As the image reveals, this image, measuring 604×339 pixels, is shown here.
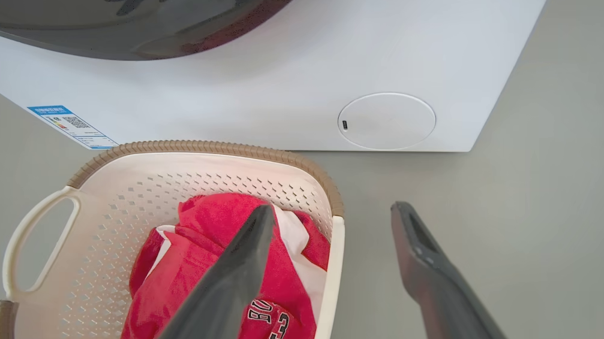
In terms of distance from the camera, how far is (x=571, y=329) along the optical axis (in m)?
0.258

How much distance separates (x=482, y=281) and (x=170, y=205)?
15.35 inches

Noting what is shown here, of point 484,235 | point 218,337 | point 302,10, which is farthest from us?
point 484,235

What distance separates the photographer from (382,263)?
13.91 inches

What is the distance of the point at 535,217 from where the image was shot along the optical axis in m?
0.318

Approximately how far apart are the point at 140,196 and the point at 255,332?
0.215m

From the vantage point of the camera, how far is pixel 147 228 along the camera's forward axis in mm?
392

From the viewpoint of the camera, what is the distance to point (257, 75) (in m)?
0.304

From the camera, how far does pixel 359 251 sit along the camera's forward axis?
0.368 meters

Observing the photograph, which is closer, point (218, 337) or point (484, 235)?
point (218, 337)

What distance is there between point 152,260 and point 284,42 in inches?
11.98

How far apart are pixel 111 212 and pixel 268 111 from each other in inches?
8.60

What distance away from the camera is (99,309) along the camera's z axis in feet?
1.099

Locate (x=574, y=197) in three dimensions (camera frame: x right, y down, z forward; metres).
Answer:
(0.322, 0.032, 0.313)

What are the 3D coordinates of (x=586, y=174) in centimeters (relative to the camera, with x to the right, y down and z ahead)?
(34.4, 0.5, 31.9)

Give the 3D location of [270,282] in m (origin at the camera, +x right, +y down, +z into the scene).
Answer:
(-0.032, 0.116, 0.299)

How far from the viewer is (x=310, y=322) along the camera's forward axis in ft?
0.963

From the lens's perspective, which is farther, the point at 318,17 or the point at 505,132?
the point at 505,132

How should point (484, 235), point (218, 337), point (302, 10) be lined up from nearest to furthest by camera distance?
point (218, 337) < point (302, 10) < point (484, 235)

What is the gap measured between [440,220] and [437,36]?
0.219 meters

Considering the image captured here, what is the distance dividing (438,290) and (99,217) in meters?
0.387

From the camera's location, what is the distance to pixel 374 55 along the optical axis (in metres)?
0.263
